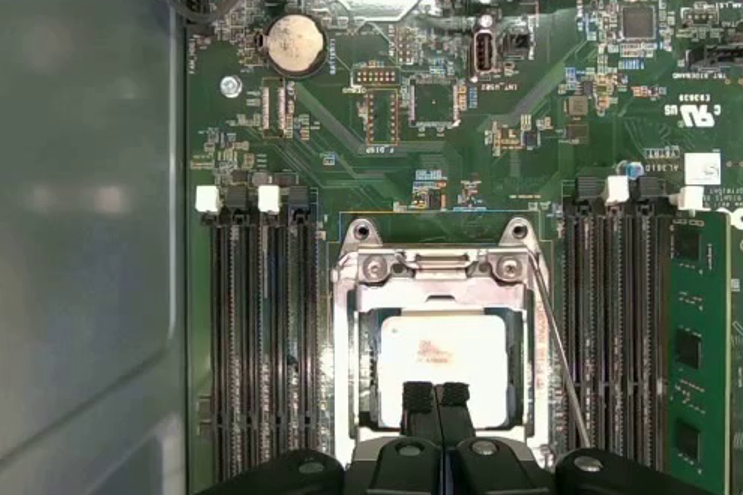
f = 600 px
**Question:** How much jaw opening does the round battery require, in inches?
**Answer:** about 0.8 inches

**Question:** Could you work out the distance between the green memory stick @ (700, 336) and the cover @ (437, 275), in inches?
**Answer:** about 3.4 inches

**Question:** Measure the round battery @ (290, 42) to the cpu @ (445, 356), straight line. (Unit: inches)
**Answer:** about 4.7 inches

